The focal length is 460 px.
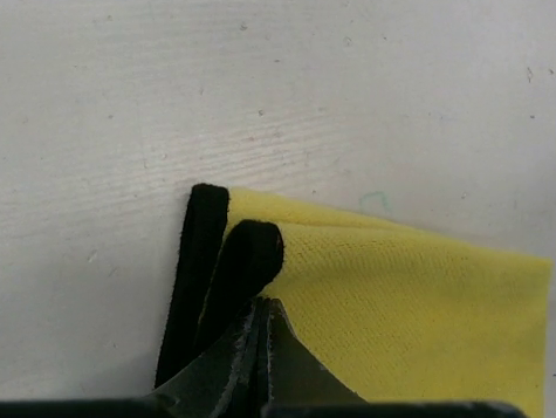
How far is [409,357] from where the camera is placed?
6.90 inches

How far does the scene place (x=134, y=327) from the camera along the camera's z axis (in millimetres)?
141

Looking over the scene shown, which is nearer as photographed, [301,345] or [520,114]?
[301,345]

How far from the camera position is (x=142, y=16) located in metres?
0.153

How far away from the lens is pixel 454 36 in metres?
0.199

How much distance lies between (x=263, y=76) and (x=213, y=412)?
0.416ft

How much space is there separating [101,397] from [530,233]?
188mm

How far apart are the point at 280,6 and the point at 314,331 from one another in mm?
119

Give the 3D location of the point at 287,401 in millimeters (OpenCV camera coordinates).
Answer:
(2, 31, 72)

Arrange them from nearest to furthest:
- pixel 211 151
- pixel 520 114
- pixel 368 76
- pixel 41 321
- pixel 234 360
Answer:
pixel 234 360 < pixel 41 321 < pixel 211 151 < pixel 368 76 < pixel 520 114

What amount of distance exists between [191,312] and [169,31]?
9.3 centimetres

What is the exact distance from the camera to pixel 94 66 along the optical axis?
146 millimetres

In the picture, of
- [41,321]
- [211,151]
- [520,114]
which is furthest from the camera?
[520,114]

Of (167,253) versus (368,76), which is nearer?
(167,253)

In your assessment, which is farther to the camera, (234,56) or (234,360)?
(234,56)

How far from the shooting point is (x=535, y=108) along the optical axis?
212 mm

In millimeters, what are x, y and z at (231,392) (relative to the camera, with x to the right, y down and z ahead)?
(-8, 31, 76)

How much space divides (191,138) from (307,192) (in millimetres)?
45

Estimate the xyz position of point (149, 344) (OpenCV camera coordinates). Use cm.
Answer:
(-4.1, 4.3, 14.2)

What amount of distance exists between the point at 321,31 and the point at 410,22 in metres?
0.043

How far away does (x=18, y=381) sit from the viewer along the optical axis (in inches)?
5.08

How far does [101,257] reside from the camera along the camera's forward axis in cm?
14.0

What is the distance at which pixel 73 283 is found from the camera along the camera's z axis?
0.137 m
